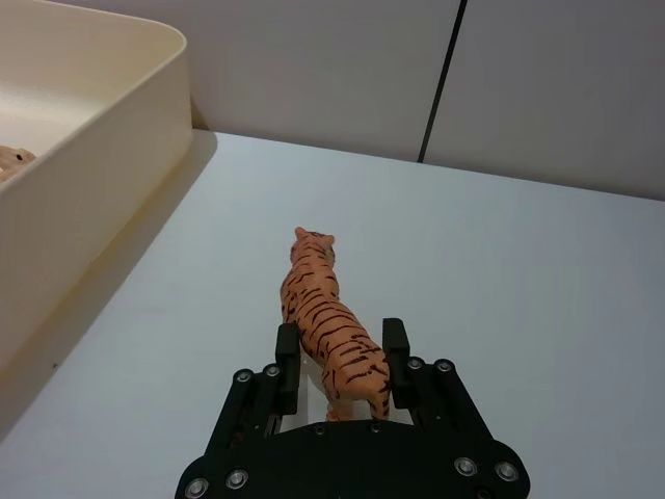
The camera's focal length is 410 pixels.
How far off is pixel (383, 377) from whoever took this picture (inches)?
From where the picture was taken, pixel (383, 377) is about 5.8 inches away.
Of pixel (482, 303) and pixel (320, 316), which sits deeper in the scene?
Looking at pixel (482, 303) and pixel (320, 316), the one further back is pixel (482, 303).
Pixel (127, 385) — depth (inches)?
The camera sees pixel (127, 385) at a depth of 7.4 inches.
Camera distance of pixel (356, 88) (inches)?
As far as I can tell, pixel (356, 88) is 12.1 inches from the camera.
How far does the camera sit from pixel (496, 138) (inches)?
The range from the camera to pixel (496, 138) is 12.4 inches.
How far is pixel (34, 175) from me, looking through this camera (inches)?
The camera is separated from pixel (34, 175) by 6.4 inches.
